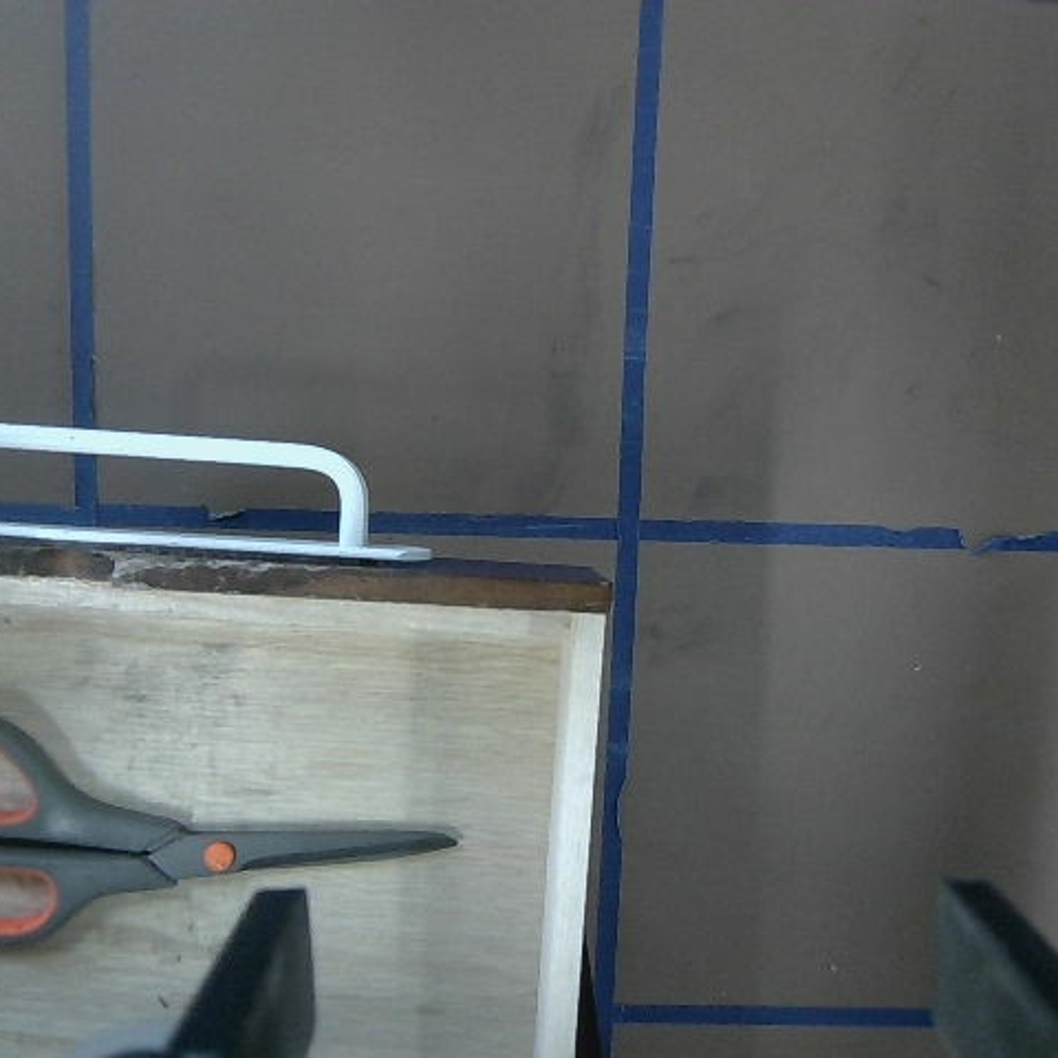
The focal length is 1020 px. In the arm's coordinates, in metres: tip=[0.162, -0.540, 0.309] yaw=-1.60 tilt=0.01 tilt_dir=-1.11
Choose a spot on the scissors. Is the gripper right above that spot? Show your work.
Scissors: pixel (45, 847)
Going straight down, the gripper lands at: (573, 679)
Error right in the picture ≈ -0.180 m
Error up in the picture ≈ -0.063 m
Picture right, in the arm's axes = (cos(yaw), sin(yaw)) = (cos(-1.60), sin(-1.60)) = (-0.029, -1.000)
Picture up, in the arm's axes = (-sin(yaw), cos(yaw)) = (1.000, -0.029)
Move = error right · picture right + error up · picture up = -0.180 · (-0.029, -1.000) + (-0.063) · (1.000, -0.029) = (-0.058, 0.182) m
Goal = tip + move = (0.162, -0.540) + (-0.058, 0.182) = (0.104, -0.358) m
Length of the move = √((-0.058)² + 0.182²) = 0.191 m
Lined up (within 0.02 m)? 0.191 ≥ 0.02, so no
